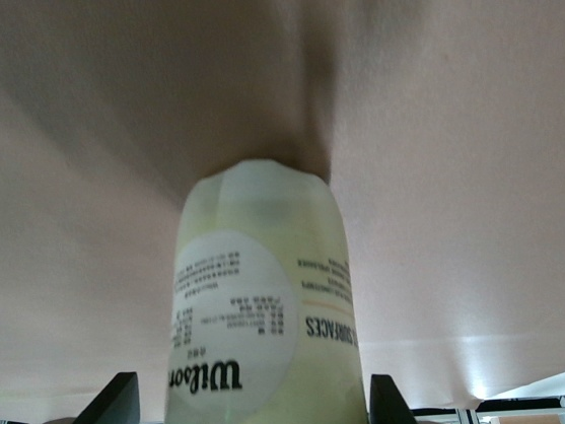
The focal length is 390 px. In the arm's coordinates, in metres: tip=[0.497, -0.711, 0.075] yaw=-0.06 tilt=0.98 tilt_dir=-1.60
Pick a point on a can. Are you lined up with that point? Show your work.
Can: pixel (261, 335)
Spot straight below the gripper: (249, 222)
Error right in the image ~ 0.006 m
Error up in the image ~ 0.051 m (measured in the arm's xy plane; from this camera angle, the point appears below the landing spot)
Image right, in the arm's axes = (cos(yaw), sin(yaw)) = (cos(-0.06), sin(-0.06)) = (0.998, -0.060)
Image up, in the arm's axes = (-sin(yaw), cos(yaw)) = (0.060, 0.998)
Move = error right * image right + error up * image up = 0.006 * (0.998, -0.060) + 0.051 * (0.060, 0.998) = (0.009, 0.051) m
New position = tip + move = (0.497, -0.711) + (0.009, 0.051) = (0.506, -0.660) m
Length of the move = sqrt(0.009**2 + 0.051**2) = 0.052 m
Lined up (within 0.02 m)? 0.052 >= 0.02, so no
